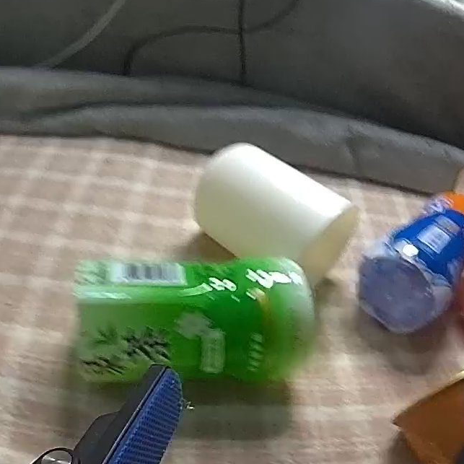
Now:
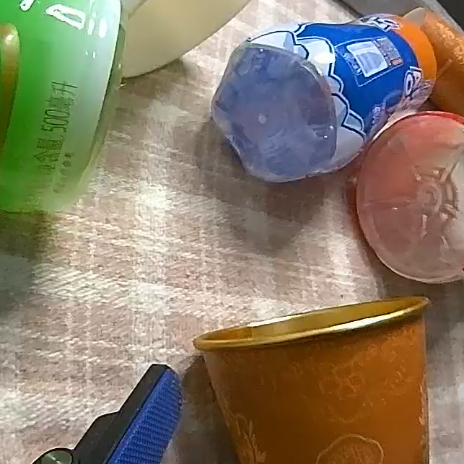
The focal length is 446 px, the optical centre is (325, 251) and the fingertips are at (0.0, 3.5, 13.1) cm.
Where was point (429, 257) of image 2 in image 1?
out of view
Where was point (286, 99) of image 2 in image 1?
[399, 282]
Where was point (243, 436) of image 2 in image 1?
[432, 455]
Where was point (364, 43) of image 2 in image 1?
[429, 229]
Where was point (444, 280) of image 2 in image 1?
out of view
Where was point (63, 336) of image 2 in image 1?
[313, 440]
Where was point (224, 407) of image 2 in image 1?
[418, 446]
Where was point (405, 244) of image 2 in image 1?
out of view
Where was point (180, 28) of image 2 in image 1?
[323, 261]
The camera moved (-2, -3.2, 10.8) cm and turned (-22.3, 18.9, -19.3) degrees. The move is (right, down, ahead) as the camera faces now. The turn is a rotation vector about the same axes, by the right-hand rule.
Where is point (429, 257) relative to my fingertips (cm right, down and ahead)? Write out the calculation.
Match in image 1: out of view, so can't triangulate
Depth ≈ 20.6 cm
Right of the camera = (x - centre x) · depth / focal length = (429 - 325) · 20.6 / 446 = 4.8 cm
Down from the camera = (y - centre y) · depth / focal length = (257 - 251) · 20.6 / 446 = 0.3 cm
Offset = (right, down, depth) - fingertips = (4.8, 0.3, 20.6) - (0.0, 3.5, 13.1) = (4.8, -3.2, 7.5) cm
If I closed now, would that point be between the fingertips? no
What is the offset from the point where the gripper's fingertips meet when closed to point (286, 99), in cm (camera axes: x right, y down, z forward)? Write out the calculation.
Match in image 1: (399, 282)
Lens distortion: too large to triangulate
Depth ≈ 15.6 cm
Right of the camera ≈ -1.4 cm
Down from the camera ≈ -5.6 cm
Offset = (right, down, depth) - fingertips = (-1.4, -5.6, 15.6) - (0.0, 3.5, 13.1) = (-1.4, -9.1, 2.5) cm
If I closed now, would that point be between the fingertips? no
